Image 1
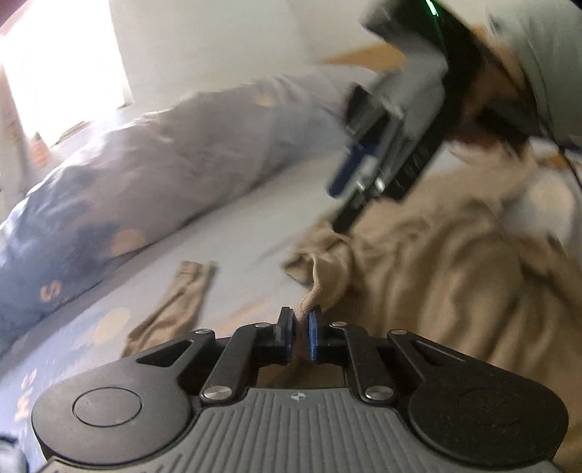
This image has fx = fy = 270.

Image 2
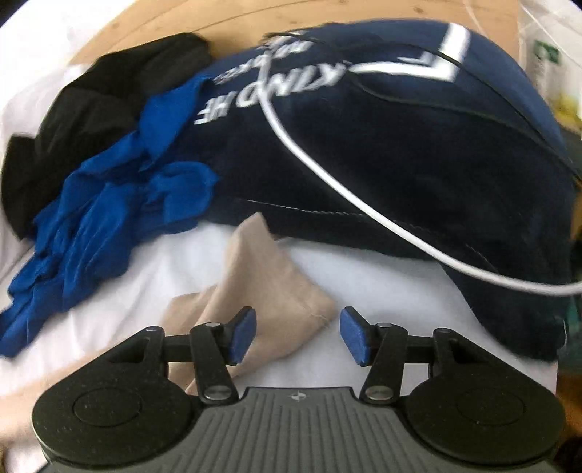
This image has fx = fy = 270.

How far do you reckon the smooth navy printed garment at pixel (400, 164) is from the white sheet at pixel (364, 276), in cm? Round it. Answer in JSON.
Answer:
{"result_cm": 7}
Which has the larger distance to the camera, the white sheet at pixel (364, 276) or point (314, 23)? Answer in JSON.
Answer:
{"result": "point (314, 23)"}
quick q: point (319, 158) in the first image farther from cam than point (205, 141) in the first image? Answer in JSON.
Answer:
{"result": true}
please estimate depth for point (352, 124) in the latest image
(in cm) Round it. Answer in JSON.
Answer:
{"result_cm": 15}
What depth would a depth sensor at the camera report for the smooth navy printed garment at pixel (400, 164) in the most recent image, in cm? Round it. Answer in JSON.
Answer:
{"result_cm": 15}
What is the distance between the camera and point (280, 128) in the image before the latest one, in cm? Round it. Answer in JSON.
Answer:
{"result_cm": 75}
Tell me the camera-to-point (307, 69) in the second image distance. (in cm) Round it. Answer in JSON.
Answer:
{"result_cm": 16}
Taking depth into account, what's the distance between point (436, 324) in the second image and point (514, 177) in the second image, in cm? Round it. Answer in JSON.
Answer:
{"result_cm": 10}
